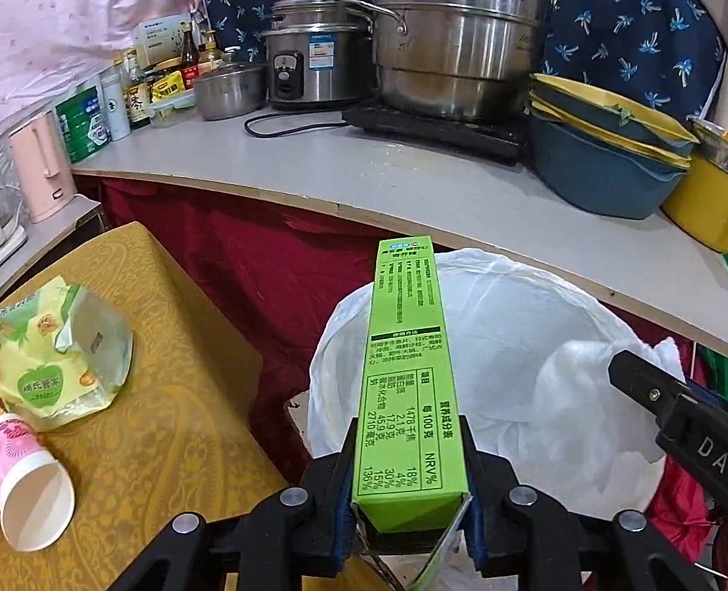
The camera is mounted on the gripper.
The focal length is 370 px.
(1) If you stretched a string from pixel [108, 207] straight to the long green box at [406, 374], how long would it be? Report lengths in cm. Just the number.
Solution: 97.3
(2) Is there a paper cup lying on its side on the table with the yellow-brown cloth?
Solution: Yes, a paper cup is lying on its side there.
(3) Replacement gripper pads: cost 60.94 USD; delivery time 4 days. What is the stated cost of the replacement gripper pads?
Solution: 60.94 USD
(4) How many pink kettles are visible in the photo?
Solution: There is one pink kettle visible.
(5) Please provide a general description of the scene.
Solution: A gripper holds a long green box with printed text above a bin lined with a white plastic bag. Behind it, a counter with a dark red cloth hanging below holds metal cookware, bottles and stacked basins. To the left, a table covered with a yellow-brown patterned cloth holds a paper cup and a green and white package.
